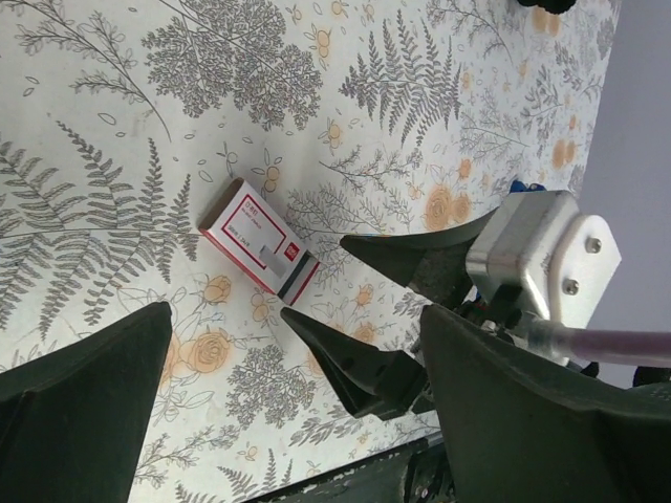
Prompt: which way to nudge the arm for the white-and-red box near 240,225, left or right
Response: left

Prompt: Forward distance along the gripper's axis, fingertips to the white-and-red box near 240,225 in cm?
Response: 10.2 centimetres

